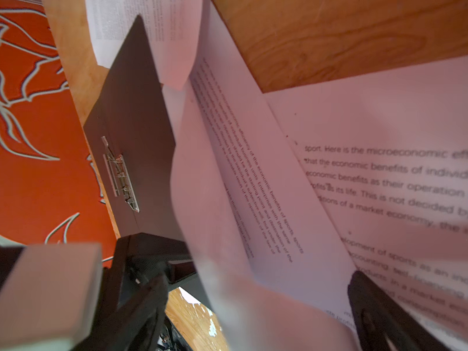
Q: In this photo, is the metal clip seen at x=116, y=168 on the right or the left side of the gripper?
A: left
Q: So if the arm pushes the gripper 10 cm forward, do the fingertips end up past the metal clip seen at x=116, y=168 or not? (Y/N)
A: N
